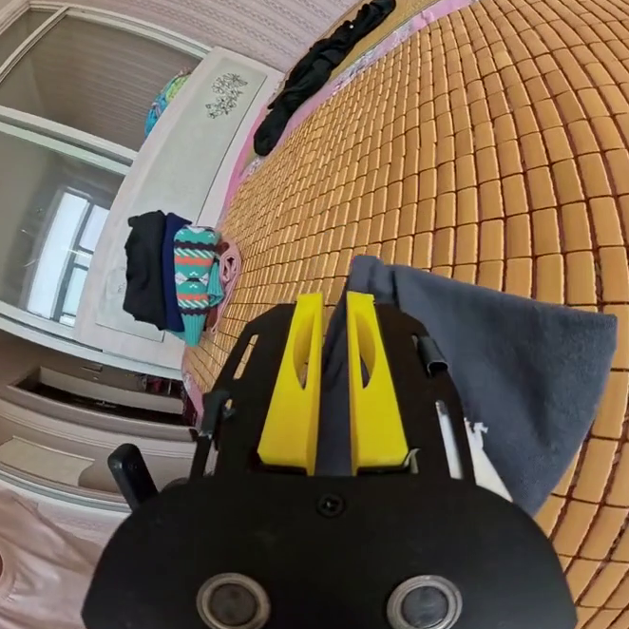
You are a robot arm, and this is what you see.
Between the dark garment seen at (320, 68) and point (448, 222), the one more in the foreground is point (448, 222).
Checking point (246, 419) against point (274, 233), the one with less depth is point (246, 419).
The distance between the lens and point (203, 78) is 41.3 inches.
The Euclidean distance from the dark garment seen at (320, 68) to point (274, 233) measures 22.4 inches.
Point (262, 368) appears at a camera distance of 3.3 inches.
